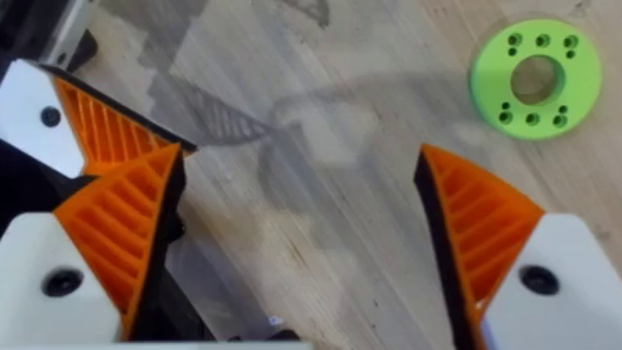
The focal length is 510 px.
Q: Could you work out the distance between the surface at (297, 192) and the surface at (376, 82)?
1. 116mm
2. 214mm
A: 1
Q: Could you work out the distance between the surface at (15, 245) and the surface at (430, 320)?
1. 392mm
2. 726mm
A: 1
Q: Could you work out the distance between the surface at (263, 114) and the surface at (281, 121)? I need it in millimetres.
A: 17mm
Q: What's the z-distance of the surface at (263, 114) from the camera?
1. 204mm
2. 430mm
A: 2
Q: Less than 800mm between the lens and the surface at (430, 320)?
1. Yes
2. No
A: 1
